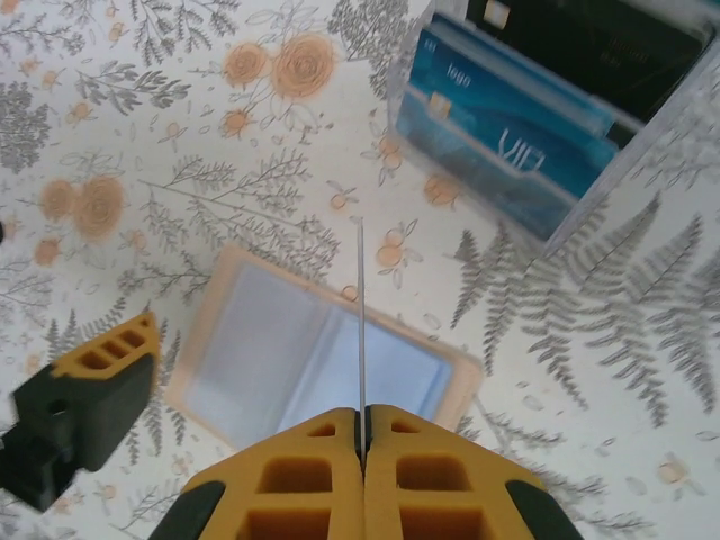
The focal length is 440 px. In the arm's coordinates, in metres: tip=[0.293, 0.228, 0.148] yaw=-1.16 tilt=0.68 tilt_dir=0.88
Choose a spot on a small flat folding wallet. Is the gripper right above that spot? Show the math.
Small flat folding wallet: pixel (316, 360)
Where the gripper would land: (456, 374)
Gap right in the picture ≈ -0.075 m
Gap up in the picture ≈ 0.005 m
Picture right, in the arm's axes = (cos(yaw), sin(yaw)) = (cos(-1.16), sin(-1.16)) = (0.399, -0.917)
Picture up, in the arm's axes = (-sin(yaw), cos(yaw)) = (0.917, 0.399)
Move = gap right × picture right + gap up × picture up = -0.075 × (0.399, -0.917) + 0.005 × (0.917, 0.399) = (-0.025, 0.071) m
Goal = tip + move = (0.293, 0.228) + (-0.025, 0.071) = (0.268, 0.299) m
Distance to move = √((-0.025)² + 0.071²) = 0.075 m
Lined up (within 0.02 m)? 0.075 ≥ 0.02, so no
